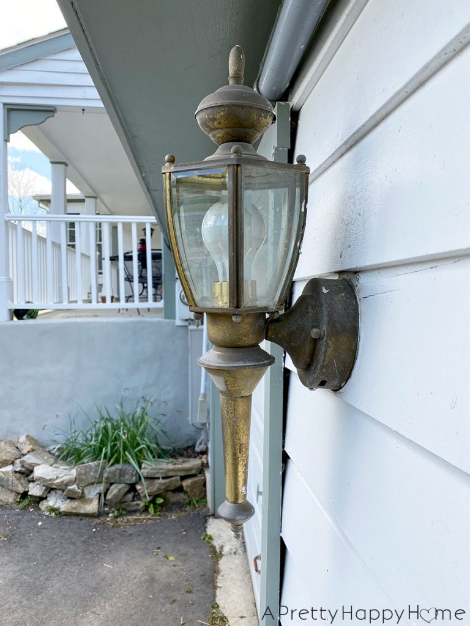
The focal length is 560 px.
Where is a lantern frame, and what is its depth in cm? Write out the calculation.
Pixel: (235, 227)
Edges: (234, 145), (237, 314)
Span in pixels = √((237 - 234)² + (314 - 145)²) = 169 px
True span ≈ 15.9 cm
Depth = focal length · true span / span in pixels = 560 · 15.9 / 169 = 52.7 cm
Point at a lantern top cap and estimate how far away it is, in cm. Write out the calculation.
Pixel: (234, 108)
Edges: (232, 140), (239, 46)
Span in pixels = √((239 - 232)² + (140 - 46)²) = 94 px
True span ≈ 9.6 cm
Depth = focal length · true span / span in pixels = 560 · 9.6 / 94 = 57.2 cm
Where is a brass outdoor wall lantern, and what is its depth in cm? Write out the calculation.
Pixel: (252, 271)
Edges: (233, 49), (240, 530)
Span in pixels = √((240 - 233)² + (530 - 49)²) = 481 px
True span ≈ 48.2 cm
Depth = focal length · true span / span in pixels = 560 · 48.2 / 481 = 56.1 cm
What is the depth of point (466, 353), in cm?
38.8
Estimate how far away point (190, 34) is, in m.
0.661
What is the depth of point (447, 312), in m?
0.408
